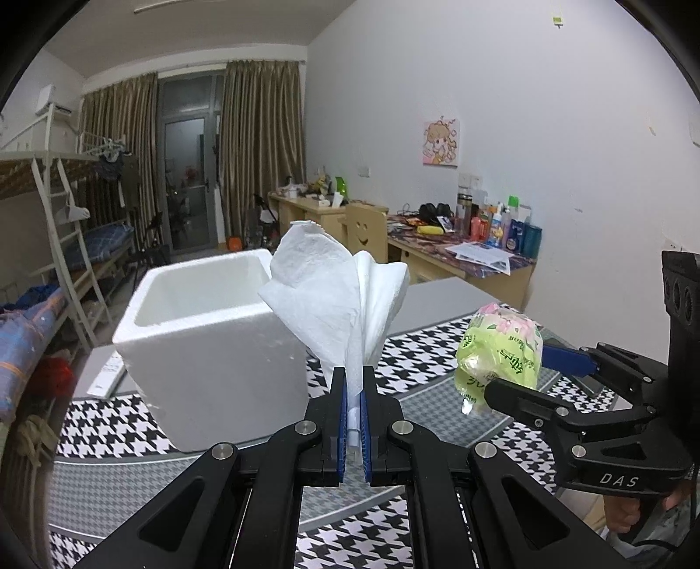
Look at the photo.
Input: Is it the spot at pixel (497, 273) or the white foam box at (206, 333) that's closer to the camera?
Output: The white foam box at (206, 333)
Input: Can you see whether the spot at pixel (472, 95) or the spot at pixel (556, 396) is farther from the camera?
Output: The spot at pixel (472, 95)
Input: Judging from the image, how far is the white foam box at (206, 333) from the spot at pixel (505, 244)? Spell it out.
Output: One hundred twenty-five centimetres
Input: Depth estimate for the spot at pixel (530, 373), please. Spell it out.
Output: Fourteen centimetres
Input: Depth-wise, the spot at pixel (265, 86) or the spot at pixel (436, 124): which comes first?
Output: The spot at pixel (436, 124)
